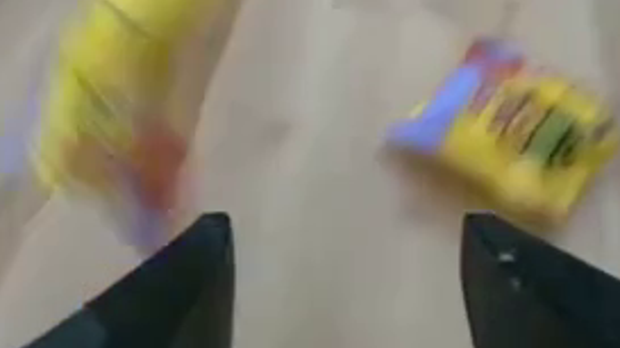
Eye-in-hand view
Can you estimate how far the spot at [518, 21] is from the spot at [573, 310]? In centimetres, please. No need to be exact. The distance is about 32 cm.
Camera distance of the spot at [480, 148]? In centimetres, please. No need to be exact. Somewhere near 29 cm.
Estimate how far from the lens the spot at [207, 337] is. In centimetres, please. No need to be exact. It's about 9 cm away.
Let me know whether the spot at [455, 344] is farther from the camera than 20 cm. Yes.
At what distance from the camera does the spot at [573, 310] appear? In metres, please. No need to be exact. About 0.08 m from the camera.
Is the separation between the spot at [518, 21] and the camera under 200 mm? No.
